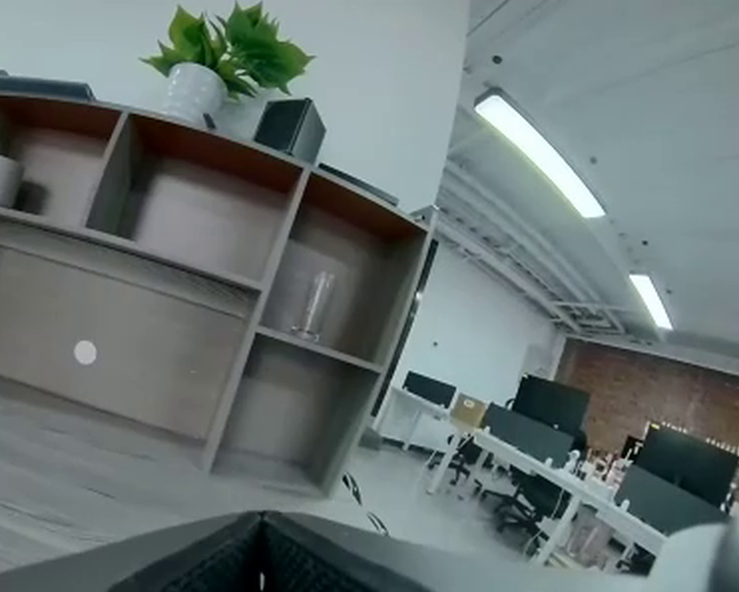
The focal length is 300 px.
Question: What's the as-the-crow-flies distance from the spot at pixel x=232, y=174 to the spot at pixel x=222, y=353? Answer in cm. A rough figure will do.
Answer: 36 cm

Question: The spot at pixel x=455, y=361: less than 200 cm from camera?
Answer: no

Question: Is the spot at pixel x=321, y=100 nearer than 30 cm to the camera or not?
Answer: no

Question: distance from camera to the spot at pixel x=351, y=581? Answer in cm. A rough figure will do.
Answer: 5 cm

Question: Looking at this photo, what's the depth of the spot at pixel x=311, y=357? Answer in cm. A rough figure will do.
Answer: 63 cm

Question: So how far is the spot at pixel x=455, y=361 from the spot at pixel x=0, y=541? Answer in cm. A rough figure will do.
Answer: 442 cm

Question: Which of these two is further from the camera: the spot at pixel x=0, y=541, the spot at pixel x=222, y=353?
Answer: the spot at pixel x=222, y=353

